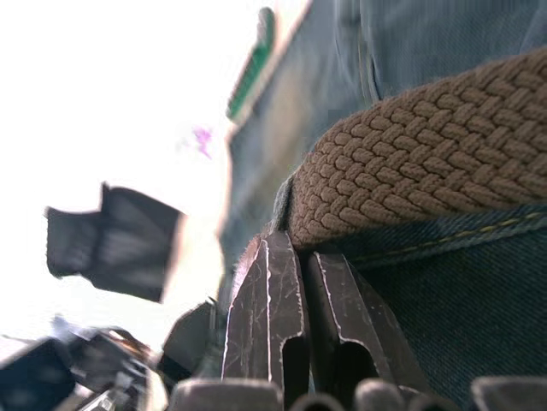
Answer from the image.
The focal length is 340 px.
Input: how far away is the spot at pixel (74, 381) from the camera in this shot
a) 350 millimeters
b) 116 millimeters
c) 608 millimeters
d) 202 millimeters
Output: d
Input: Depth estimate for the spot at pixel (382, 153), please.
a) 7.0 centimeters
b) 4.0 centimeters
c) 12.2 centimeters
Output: a
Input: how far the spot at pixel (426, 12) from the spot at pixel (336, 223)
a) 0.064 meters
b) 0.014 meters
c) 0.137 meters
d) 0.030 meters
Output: c
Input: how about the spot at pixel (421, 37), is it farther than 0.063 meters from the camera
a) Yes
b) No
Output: a
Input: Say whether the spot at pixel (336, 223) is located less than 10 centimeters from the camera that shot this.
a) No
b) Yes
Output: b
